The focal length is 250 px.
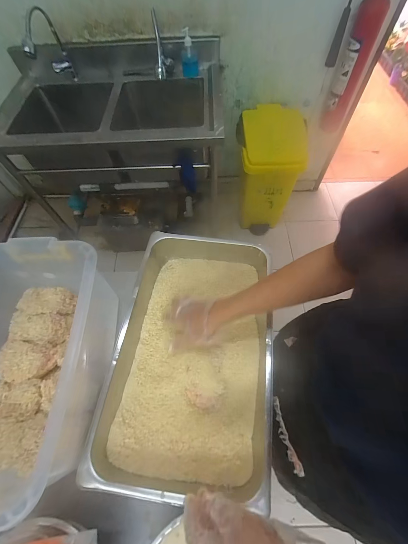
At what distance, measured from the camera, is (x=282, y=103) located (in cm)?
139.4

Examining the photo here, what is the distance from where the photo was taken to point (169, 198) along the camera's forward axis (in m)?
1.75

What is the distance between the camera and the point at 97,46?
1.12 meters

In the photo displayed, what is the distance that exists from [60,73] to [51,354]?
132.3 cm

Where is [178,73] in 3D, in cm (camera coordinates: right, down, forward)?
(-11.8, -96.3, 114.6)

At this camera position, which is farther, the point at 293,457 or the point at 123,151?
the point at 123,151

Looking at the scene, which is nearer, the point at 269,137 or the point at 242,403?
the point at 242,403

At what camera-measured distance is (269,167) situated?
1188 millimetres

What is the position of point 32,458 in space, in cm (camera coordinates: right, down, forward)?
(-29.6, 32.1, 45.2)

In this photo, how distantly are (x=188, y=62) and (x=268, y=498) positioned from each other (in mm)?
1522

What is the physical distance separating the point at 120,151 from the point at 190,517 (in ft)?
3.56

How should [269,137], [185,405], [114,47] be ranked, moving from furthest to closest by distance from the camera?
[269,137] → [114,47] → [185,405]

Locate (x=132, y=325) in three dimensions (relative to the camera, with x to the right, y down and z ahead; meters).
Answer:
(-0.178, 0.133, 0.635)

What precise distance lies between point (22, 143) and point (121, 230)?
64.8 cm

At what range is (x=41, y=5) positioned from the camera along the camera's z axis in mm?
1116

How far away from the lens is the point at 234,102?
130.0 centimetres

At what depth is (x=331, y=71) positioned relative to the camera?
1206 millimetres

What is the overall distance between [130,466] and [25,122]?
4.979 ft

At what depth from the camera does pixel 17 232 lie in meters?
1.76

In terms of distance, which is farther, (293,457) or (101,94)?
(101,94)

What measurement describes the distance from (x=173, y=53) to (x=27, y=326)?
1.24 metres

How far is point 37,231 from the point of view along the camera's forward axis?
1811 mm

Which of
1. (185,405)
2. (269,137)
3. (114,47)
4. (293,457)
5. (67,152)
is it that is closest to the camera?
(293,457)
